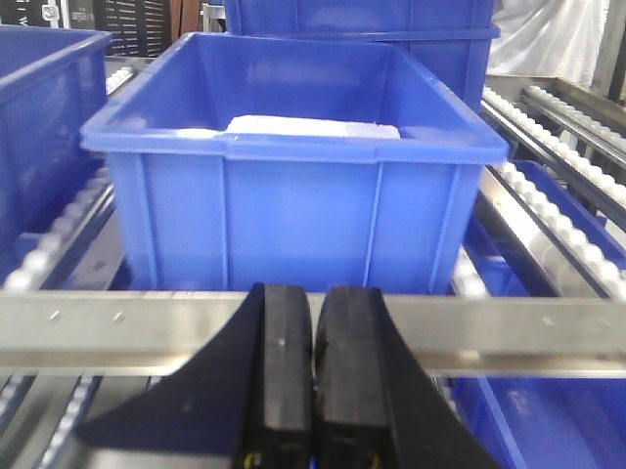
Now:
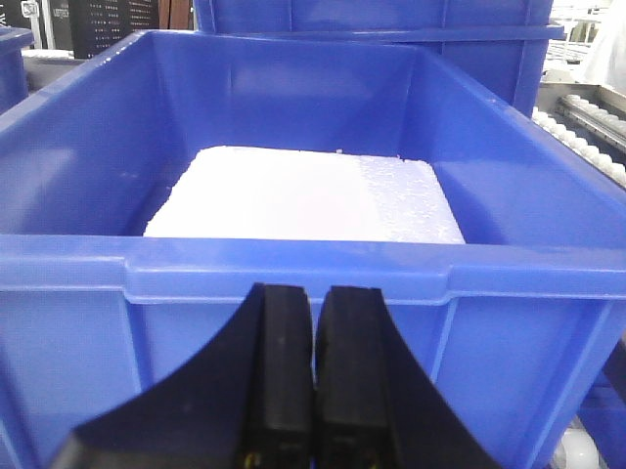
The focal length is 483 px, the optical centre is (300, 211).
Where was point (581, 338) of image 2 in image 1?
[449, 191]
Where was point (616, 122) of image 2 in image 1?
[565, 107]
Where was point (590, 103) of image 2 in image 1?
[547, 92]
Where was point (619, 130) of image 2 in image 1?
[567, 113]
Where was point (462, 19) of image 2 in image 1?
[424, 24]
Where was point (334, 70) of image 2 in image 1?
[329, 62]
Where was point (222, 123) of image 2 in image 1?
[246, 102]
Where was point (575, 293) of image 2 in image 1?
[438, 160]
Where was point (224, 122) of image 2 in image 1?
[247, 101]
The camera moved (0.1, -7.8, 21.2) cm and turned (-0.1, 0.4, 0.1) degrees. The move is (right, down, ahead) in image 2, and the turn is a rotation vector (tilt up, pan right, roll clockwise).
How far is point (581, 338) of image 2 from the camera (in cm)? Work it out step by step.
In image 1: (449, 191)
Lens distortion: small
With the camera's turn undone = (449, 191) rotated by (0.1, -0.4, -0.1) degrees = (445, 190)
Shift in y = 190 - 338 = -148 px
Pixels from centre = 190 - 211 = -21 px
Depth = (focal length * move down - pixels from centre * move ahead) / shift = (483 * (-7.8) - (-21) * 21.2) / (-148) = (-3767.4 - (-445.2)) / (-148) = -3322.2 / (-148) = 22.4 cm
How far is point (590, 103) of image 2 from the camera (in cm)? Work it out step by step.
In image 1: (547, 92)
Lens distortion: small
With the camera's turn undone = (547, 92) rotated by (0.1, -0.4, -0.1) degrees = (543, 91)
Shift in x = 543 - 590 = -47 px
Pixels from centre = 543 - 300 = 243 px
Depth = (focal length * move right - pixels from centre * move ahead) / shift = (483 * 0.1 - 243 * 21.2) / (-47) = (48.3 - 5151.6) / (-47) = -5103.3 / (-47) = 108.6 cm
